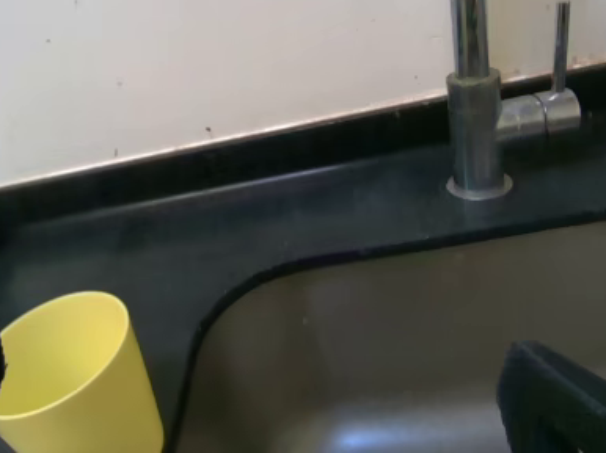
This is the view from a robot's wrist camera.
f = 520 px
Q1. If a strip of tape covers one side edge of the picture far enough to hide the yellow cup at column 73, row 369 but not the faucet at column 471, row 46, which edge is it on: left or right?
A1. left

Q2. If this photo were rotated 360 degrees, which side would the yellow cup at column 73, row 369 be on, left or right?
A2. left

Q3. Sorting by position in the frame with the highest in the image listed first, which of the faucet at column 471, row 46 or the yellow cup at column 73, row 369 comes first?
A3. the faucet

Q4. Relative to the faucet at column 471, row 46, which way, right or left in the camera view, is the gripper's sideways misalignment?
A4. left

